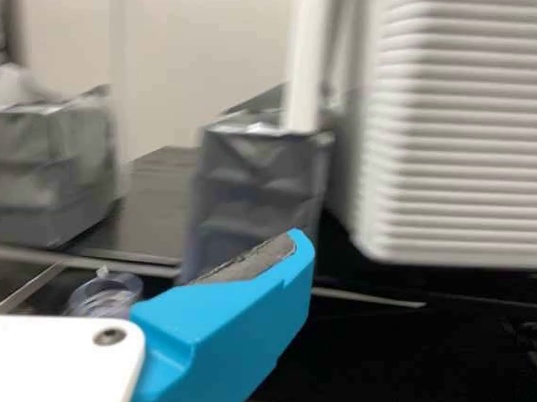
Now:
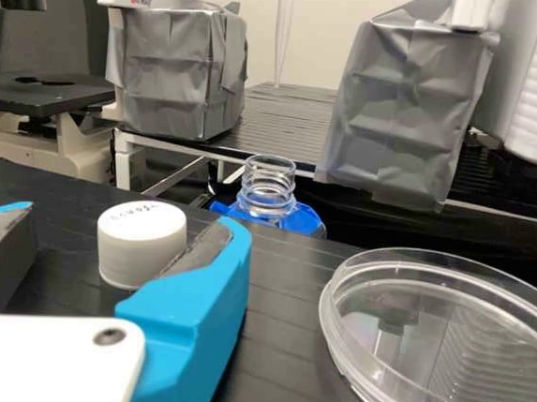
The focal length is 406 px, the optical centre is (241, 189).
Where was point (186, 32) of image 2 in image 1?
[25, 133]
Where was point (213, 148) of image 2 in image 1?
[72, 252]
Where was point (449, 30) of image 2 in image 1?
[285, 134]
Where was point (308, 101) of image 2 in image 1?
hidden
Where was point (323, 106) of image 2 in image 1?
hidden
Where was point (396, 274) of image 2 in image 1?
out of view
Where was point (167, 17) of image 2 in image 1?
[2, 118]
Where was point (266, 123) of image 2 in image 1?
[147, 205]
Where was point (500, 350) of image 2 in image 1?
out of view
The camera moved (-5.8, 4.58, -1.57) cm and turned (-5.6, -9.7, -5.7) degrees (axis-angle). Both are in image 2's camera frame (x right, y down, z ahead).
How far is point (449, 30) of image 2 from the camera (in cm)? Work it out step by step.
Match in image 1: (285, 134)
Lens distortion: small
Without the rotation = (285, 134) rotated by (5.6, 9.7, 5.7) degrees = (366, 99)
Disparity in x = 366 − 449 = -83 px
Pixels from centre = 366 − 241 = 125 px
Depth = (focal length × move right − pixels from centre × move ahead) ÷ disparity = (406 × (-5.8) − 125 × (-1.57)) ÷ (-83) = (-2354.8 − (-196.25)) ÷ (-83) = -2158.55 ÷ (-83) = 26.0 cm
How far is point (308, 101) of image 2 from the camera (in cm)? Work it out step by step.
Match in image 1: hidden, so can't triangulate
Estimated depth ≈ 67.9 cm
